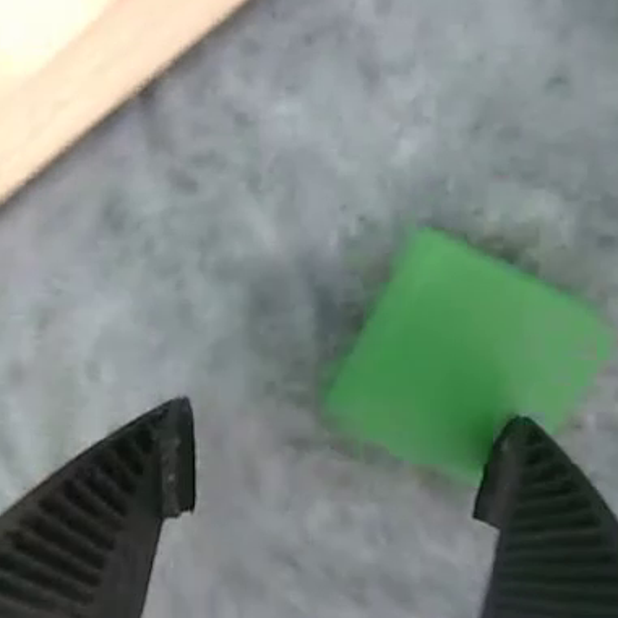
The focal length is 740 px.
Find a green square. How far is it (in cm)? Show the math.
Pixel: (469, 344)
Endpoints: (370, 317), (564, 421)
Size in pixels = √((564 − 370)² + (421 − 317)²) = 220 px
Physical size ≈ 3.9 cm
Depth = focal length × physical size / size in pixels = 740 × 3.9 / 220 = 13.1 cm
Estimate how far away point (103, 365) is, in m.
0.130
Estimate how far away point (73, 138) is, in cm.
10.8
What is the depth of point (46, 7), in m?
0.107
